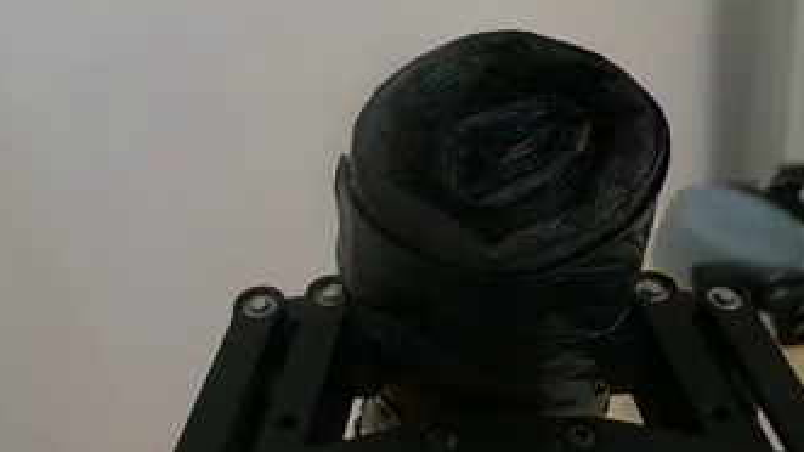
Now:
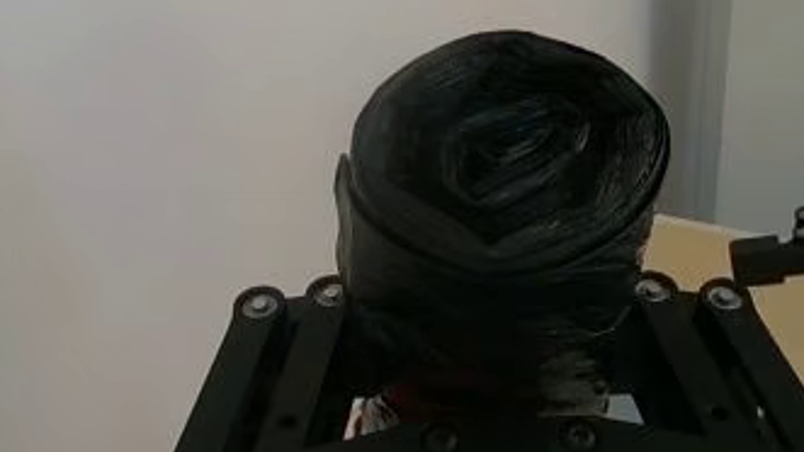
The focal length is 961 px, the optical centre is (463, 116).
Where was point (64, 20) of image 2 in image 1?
[163, 81]
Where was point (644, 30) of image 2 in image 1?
[707, 85]
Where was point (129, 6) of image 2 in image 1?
[218, 68]
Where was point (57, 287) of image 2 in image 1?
[150, 310]
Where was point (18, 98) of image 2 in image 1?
[123, 147]
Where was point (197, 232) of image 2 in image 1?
[272, 265]
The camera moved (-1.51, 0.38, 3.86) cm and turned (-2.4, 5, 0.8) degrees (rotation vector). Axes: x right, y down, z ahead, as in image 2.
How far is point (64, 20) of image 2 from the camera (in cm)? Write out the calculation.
Match in image 1: (163, 81)
Lens distortion: small
Corrected for the turn = (163, 81) rotated by (2.4, -5, -0.8) degrees = (67, 44)
Parallax in y = 44 - 20 = 24 px
Pixels from centre = 44 - 116 = -72 px
Depth = (focal length * move down - pixels from centre * move ahead) / parallax = (961 * 0.38 - (-72) * 3.86) / 24 = (365.18 - (-277.92)) / 24 = 643.1 / 24 = 26.8 cm
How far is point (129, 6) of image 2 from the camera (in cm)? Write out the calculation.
Match in image 1: (218, 68)
Lens distortion: small
Corrected for the turn = (218, 68) rotated by (2.4, -5, -0.8) degrees = (125, 30)
Parallax in y = 30 - 6 = 24 px
Pixels from centre = 30 - 116 = -86 px
Depth = (focal length * move down - pixels from centre * move ahead) / parallax = (961 * 0.38 - (-86) * 3.86) / 24 = (365.18 - (-331.96)) / 24 = 697.14 / 24 = 29.0 cm
